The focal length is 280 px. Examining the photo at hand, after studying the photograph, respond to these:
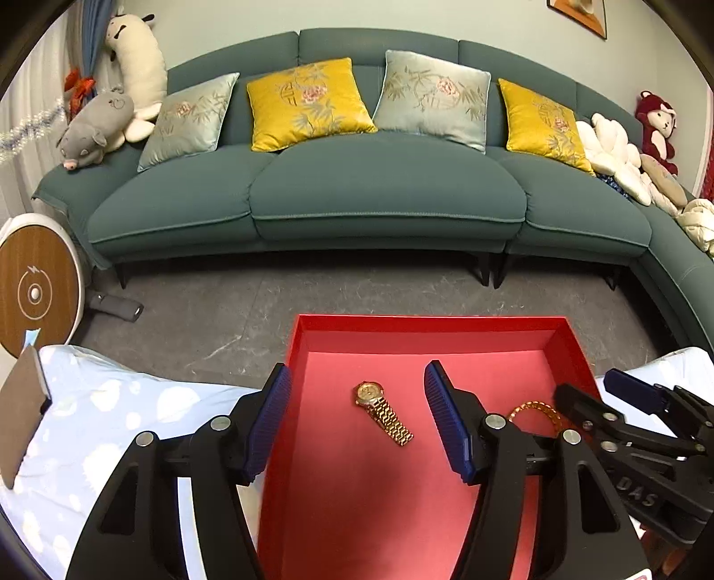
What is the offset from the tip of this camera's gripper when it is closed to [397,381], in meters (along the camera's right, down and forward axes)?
(0.032, 0.032, 0.087)

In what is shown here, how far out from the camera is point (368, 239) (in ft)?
2.200

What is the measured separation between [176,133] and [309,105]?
0.527 metres

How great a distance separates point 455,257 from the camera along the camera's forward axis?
974mm

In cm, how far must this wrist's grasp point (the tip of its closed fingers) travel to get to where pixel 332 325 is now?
8.5

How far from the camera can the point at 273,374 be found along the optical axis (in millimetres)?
105

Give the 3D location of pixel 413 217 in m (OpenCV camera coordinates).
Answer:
(0.126, -0.187, 0.606)

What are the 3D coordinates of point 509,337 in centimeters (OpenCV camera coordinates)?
(13.4, 3.3, 21.8)

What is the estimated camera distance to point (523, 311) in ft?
2.579

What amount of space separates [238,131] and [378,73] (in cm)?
59.5

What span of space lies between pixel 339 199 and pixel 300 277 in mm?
377

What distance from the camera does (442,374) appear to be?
0.104 meters

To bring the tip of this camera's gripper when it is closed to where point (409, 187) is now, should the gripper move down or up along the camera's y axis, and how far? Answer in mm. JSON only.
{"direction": "up", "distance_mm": 291}

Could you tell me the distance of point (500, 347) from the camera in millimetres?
229

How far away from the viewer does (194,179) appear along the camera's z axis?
0.629 metres

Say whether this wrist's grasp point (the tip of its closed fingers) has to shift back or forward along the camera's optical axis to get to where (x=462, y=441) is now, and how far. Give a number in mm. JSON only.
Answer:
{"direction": "back", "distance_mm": 60}

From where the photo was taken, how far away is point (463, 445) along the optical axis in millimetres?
69

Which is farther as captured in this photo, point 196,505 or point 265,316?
point 265,316

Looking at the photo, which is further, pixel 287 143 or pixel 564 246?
pixel 287 143

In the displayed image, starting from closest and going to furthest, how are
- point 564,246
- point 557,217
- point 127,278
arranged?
point 557,217 < point 564,246 < point 127,278

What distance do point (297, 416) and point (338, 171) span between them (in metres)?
0.574

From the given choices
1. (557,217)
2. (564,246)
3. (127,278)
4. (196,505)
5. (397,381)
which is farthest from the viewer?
(127,278)

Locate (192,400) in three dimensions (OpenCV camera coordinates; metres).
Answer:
(-0.143, 0.086, 0.195)

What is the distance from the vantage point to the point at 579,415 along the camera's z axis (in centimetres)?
9.8

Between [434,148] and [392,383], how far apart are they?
728mm

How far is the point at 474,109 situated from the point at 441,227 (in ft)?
1.832
